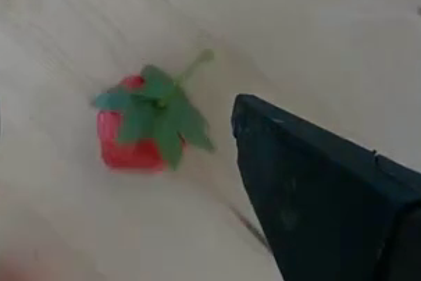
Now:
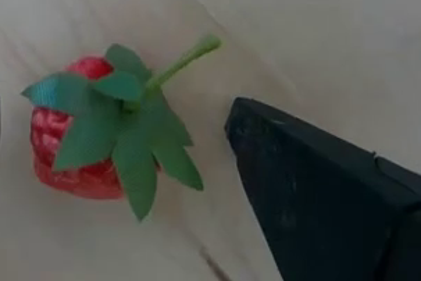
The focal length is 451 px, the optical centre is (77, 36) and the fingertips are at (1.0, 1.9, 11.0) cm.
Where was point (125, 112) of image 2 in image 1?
[158, 107]
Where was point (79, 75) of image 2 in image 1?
[125, 88]
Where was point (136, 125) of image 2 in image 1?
[166, 114]
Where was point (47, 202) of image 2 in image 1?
[108, 175]
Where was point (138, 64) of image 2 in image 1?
[163, 75]
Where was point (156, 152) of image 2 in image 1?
[180, 130]
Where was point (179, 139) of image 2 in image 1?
[196, 117]
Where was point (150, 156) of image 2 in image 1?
[176, 133]
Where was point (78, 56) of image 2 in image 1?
[121, 73]
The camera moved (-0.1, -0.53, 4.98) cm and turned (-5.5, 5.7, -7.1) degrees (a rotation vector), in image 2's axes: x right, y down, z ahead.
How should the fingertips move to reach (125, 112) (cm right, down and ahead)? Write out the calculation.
Same point in image 1: (158, 107)
Lens distortion: small
With the camera's turn undone = (158, 107) rotated by (5.5, -5.7, 7.1) degrees = (105, 69)
Disparity in y = 69 − 112 = -43 px
Pixels from centre = 69 − 36 = 33 px
Depth = (focal length × move down − pixels from centre × move ahead) / disparity = (451 × (-0.53) − 33 × 4.98) / (-43) = (-239.03 − 164.34) / (-43) = -403.37 / (-43) = 9.4 cm
Right of the camera = (x − centre x) × depth / focal length = (125 − 77) × 9.4 / 451 = 1.0 cm
Down from the camera = (y − centre y) × depth / focal length = (112 − 36) × 9.4 / 451 = 1.6 cm
Offset = (right, down, depth) − fingertips = (1.0, 1.6, 9.4) − (1.0, 1.9, 11.0) = (0.0, -0.3, -1.6) cm
Would closing now pinch that exact spot? yes
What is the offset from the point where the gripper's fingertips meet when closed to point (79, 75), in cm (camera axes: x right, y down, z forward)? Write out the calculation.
Same point in image 1: (125, 88)
Lens distortion: small
With the camera's turn undone = (125, 88) rotated by (5.5, -5.7, 7.1) degrees = (76, 47)
Disparity in y = 47 − 75 = -28 px
Pixels from centre = 47 − 36 = 11 px
Depth = (focal length × move down − pixels from centre × move ahead) / disparity = (451 × (-0.53) − 11 × 4.98) / (-28) = (-239.03 − 54.78) / (-28) = -293.81 / (-28) = 10.5 cm
Right of the camera = (x − centre x) × depth / focal length = (79 − 77) × 10.5 / 451 = 0.0 cm
Down from the camera = (y − centre y) × depth / focal length = (75 − 36) × 10.5 / 451 = 0.9 cm
Offset = (right, down, depth) − fingertips = (0.0, 0.9, 10.5) − (1.0, 1.9, 11.0) = (-1.0, -1.0, -0.5) cm
Would closing now pinch that exact spot? maybe
